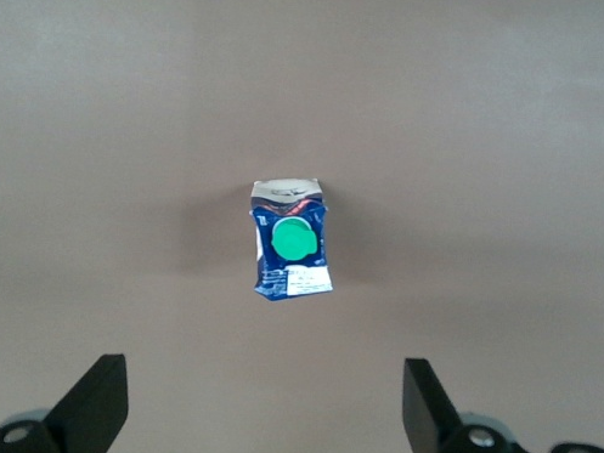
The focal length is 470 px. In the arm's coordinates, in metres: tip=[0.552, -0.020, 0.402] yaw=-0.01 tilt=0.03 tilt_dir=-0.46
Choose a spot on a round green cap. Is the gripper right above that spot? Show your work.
Round green cap: pixel (293, 239)
Spot straight below the gripper: (276, 238)
Gap right in the picture: about 0.013 m
Gap up in the picture: about -0.002 m
Picture right, in the arm's axes = (cos(yaw), sin(yaw)) = (cos(-0.01), sin(-0.01)) = (1.000, -0.010)
Picture up, in the arm's axes = (-sin(yaw), cos(yaw)) = (0.010, 1.000)
Move = gap right * picture right + gap up * picture up = 0.013 * (1.000, -0.010) + (-0.002) * (0.010, 1.000) = (0.013, -0.002) m
Goal = tip + move = (0.552, -0.020) + (0.013, -0.002) = (0.565, -0.022) m
Length of the move = sqrt(0.013^2 + (-0.002)^2) = 0.013 m
Lined up (within 0.02 m)? 0.013 < 0.02, so yes
